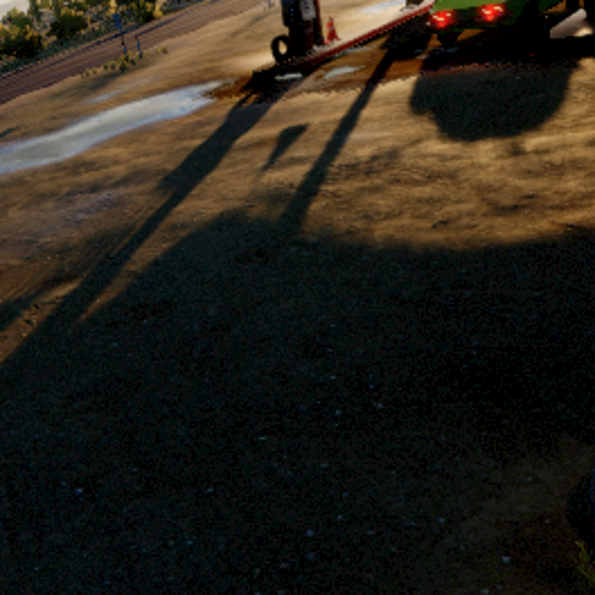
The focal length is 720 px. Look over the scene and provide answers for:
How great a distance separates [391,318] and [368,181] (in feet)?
13.1

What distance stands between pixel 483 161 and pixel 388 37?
40.2 feet

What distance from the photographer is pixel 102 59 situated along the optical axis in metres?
29.2

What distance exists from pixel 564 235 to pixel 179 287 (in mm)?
4089

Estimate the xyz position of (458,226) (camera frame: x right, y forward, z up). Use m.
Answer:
(1.73, 8.73, 0.78)

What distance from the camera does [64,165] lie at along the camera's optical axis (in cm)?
1491

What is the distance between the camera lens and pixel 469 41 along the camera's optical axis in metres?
18.2

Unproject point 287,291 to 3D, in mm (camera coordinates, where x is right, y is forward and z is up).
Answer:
(-164, 7900, 48)

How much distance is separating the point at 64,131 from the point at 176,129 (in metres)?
4.22

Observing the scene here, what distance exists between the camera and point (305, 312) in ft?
24.3

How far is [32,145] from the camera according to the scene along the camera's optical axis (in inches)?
689

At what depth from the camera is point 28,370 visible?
287 inches

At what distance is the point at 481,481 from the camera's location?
490 cm

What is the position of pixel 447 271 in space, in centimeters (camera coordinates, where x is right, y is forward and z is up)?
(142, 770, 24)

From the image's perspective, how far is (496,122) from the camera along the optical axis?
12083 mm

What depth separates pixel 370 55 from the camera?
19367mm

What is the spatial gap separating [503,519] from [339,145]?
8.76m
